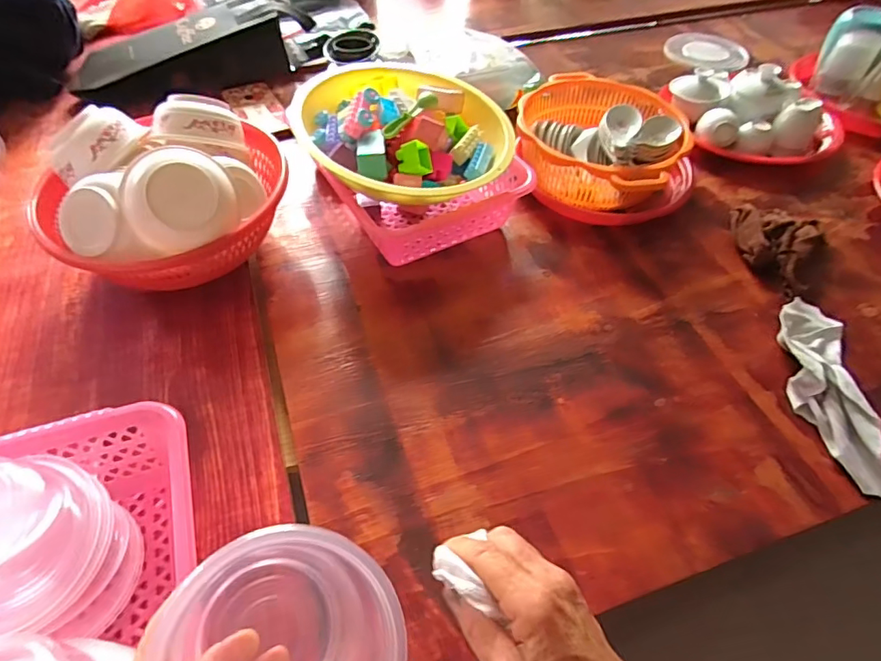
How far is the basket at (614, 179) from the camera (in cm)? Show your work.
Edge pixels: (519, 142), (693, 142)
Real size: about 23.3 cm
Size in the image = 693 - 519 = 174 px
Focal length: about 530 px
Depth = focal length * real size / size in the image = 530 * 23.3 / 174 = 71.0 cm
